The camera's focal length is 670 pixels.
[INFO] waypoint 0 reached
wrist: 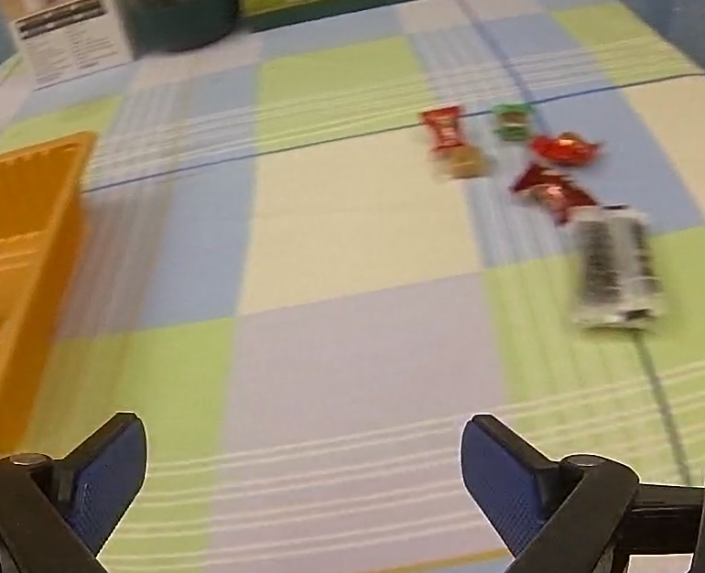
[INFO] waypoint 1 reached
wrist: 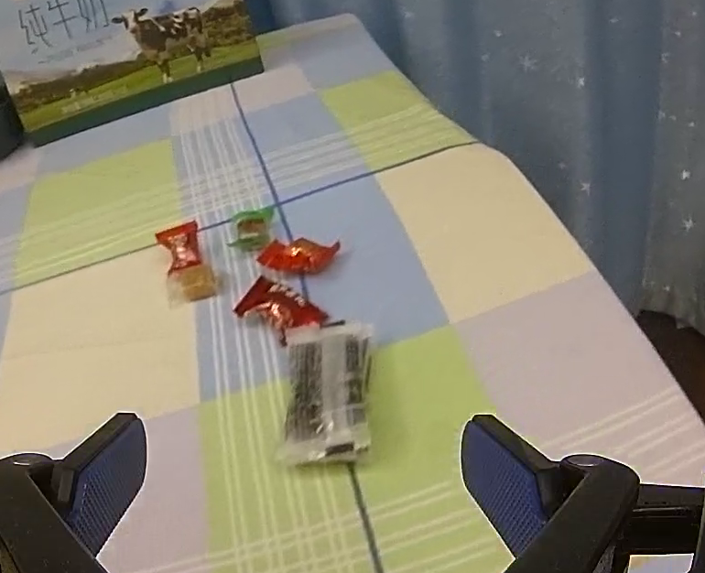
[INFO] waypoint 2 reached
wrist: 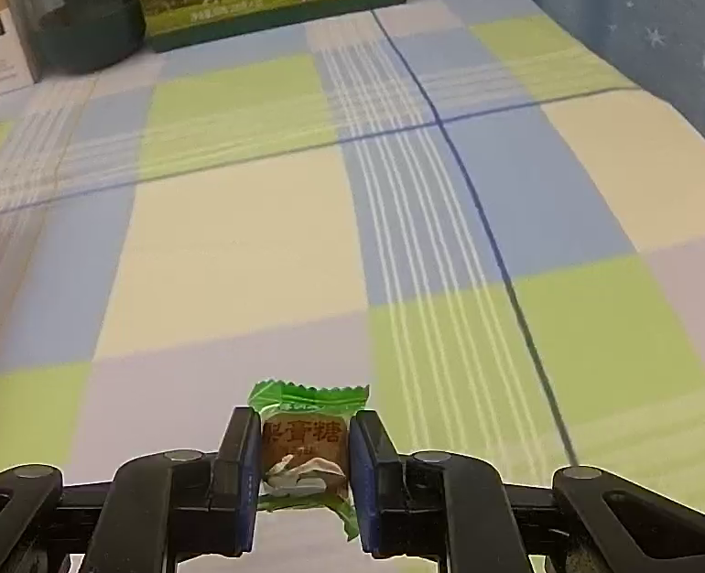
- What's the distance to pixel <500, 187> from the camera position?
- 0.411 meters or so.
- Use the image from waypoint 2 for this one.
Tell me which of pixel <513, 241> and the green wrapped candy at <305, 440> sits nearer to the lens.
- The green wrapped candy at <305, 440> is nearer.
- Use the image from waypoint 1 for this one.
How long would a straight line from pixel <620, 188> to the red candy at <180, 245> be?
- The distance is about 0.851 meters.
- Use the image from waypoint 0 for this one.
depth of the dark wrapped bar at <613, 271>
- Approximately 0.345 meters.
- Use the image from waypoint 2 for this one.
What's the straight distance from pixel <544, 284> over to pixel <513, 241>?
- They're about 0.039 meters apart.
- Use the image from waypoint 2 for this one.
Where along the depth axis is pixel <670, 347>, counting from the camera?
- I'd say 0.298 meters.
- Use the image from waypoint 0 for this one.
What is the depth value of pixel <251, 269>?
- It's 0.434 meters away.
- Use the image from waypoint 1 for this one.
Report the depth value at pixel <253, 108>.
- Approximately 0.651 meters.
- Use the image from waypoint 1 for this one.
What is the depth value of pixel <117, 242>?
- I'd estimate 0.518 meters.
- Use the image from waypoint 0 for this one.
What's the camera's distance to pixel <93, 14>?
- Roughly 0.693 meters from the viewpoint.
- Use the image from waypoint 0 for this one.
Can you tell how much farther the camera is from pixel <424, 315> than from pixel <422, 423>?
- It's 0.051 meters deeper.
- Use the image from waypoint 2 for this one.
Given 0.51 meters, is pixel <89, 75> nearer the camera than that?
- no
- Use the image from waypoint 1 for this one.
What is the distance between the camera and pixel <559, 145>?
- 0.977 meters, roughly.
